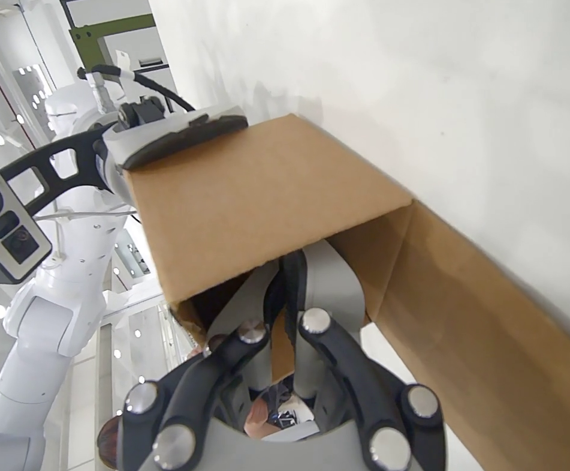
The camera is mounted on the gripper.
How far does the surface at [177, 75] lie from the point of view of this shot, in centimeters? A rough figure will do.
43 centimeters, roughly.
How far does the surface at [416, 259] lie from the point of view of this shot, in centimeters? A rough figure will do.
10 centimeters, roughly.
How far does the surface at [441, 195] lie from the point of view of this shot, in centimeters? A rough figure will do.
8 centimeters, roughly.
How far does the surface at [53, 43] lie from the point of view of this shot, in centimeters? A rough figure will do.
480 centimeters, roughly.
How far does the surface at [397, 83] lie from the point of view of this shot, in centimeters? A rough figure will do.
8 centimeters, roughly.
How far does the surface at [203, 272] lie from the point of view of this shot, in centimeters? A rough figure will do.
8 centimeters, roughly.
